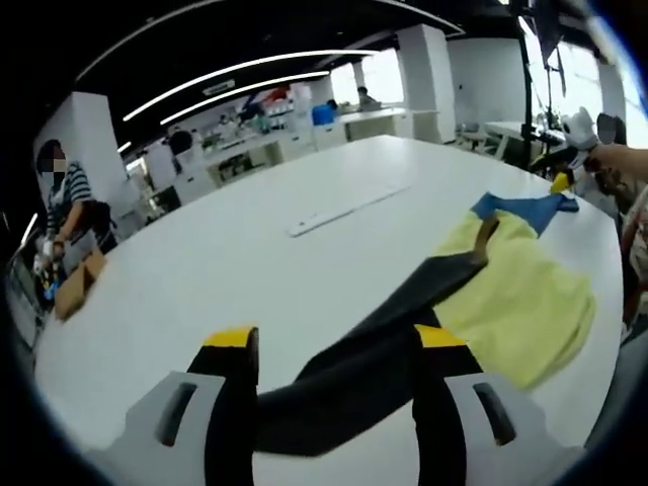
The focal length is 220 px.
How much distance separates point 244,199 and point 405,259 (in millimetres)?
526

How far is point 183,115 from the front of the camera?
167.54 inches

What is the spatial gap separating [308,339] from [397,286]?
126 mm

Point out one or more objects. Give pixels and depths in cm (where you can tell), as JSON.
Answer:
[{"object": "long thin white strip", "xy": [344, 209], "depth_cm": 44.5}, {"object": "person", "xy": [63, 204]}, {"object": "garment", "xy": [528, 293]}, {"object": "big white table", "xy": [233, 254], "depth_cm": 38.2}, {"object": "brown box", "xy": [77, 286]}]

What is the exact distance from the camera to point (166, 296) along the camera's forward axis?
311 millimetres

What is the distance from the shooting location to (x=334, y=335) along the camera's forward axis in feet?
0.711

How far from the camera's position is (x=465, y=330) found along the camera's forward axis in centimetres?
18.0

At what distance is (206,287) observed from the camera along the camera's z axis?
12.50 inches

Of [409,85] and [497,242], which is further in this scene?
[409,85]

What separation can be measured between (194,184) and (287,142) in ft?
3.463

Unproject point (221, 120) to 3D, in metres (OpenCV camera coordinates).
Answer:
(-3.180, -3.340, 4.850)

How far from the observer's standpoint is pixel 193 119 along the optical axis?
4.457 m

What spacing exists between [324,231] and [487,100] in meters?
4.899

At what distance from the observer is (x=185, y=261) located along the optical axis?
1.304 feet

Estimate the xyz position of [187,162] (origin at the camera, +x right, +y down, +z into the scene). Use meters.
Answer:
(-1.473, -0.770, 1.719)

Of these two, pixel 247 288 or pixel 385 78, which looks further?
pixel 385 78

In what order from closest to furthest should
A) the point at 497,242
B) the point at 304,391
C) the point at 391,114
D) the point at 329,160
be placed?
the point at 304,391, the point at 497,242, the point at 329,160, the point at 391,114

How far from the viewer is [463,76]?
2956mm
